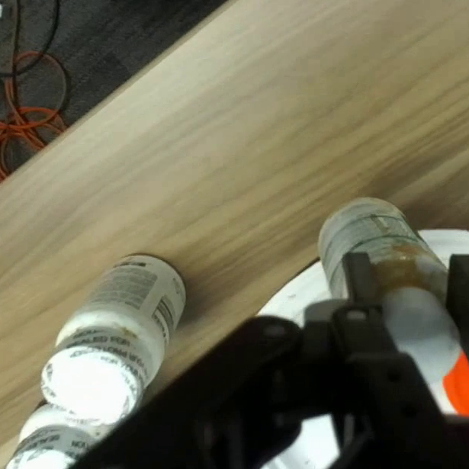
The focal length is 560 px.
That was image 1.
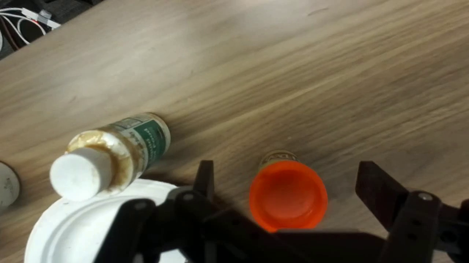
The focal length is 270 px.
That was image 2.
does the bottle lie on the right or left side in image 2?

Left

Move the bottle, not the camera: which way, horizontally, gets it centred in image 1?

Right

